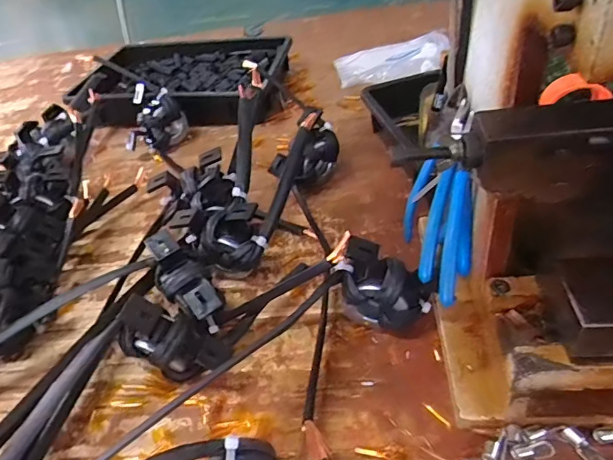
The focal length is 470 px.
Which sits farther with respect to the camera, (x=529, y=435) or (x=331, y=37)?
(x=331, y=37)

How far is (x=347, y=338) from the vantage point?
458mm

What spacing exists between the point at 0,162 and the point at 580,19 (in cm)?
68.2

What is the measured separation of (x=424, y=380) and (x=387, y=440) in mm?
63

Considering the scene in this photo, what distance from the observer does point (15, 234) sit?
55.8 centimetres

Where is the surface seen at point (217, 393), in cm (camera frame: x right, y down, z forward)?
(-8.1, 14.9, 43.2)

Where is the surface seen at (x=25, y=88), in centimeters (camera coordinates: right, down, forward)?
(-62.4, -31.5, 105.3)

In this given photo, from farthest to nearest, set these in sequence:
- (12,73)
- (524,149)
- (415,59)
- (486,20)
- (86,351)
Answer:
(12,73), (415,59), (86,351), (486,20), (524,149)

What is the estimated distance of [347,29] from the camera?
1.059 m

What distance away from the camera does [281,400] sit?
0.420 meters

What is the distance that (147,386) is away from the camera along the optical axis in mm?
447

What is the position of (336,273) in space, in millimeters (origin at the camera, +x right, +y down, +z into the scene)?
(28, 40, 435)

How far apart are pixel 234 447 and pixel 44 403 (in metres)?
0.176

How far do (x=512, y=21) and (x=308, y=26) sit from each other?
898mm

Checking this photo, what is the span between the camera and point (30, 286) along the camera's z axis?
52.5cm

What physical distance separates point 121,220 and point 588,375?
55.9 cm

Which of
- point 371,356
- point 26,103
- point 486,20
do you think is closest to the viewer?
point 486,20

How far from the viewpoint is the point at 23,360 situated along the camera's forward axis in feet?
1.598

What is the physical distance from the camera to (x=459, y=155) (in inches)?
10.47

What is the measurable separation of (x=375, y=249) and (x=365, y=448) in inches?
6.42

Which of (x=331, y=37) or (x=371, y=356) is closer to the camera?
(x=371, y=356)

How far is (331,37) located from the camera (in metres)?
1.036

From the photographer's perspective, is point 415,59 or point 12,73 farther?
point 12,73
